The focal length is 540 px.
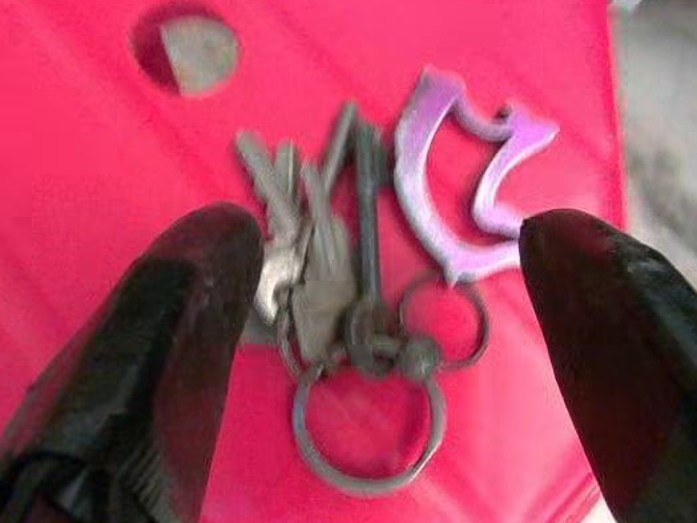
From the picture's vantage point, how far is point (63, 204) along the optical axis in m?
0.128

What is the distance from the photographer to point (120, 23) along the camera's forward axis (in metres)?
0.144

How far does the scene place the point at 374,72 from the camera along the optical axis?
14.4 centimetres

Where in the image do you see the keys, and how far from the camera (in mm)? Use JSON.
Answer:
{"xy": [346, 280], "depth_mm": 123}

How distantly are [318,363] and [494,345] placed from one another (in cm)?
4.2

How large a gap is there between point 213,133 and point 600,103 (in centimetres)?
10.9

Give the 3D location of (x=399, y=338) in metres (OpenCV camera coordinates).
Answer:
(0.012, 0.017, 0.121)

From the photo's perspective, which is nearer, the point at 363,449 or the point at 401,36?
the point at 363,449

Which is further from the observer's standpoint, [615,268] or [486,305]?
[486,305]

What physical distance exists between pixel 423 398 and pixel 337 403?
20mm

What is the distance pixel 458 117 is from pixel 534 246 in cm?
6.2

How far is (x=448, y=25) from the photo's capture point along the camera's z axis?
5.92 inches

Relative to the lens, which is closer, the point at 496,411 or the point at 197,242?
the point at 197,242

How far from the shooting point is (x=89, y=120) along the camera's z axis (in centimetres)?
13.5

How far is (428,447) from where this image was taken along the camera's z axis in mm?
117

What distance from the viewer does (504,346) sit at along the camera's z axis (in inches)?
4.96

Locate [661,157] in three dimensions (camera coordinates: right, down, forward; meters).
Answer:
(0.398, -0.132, 0.651)

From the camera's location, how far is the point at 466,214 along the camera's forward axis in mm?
137
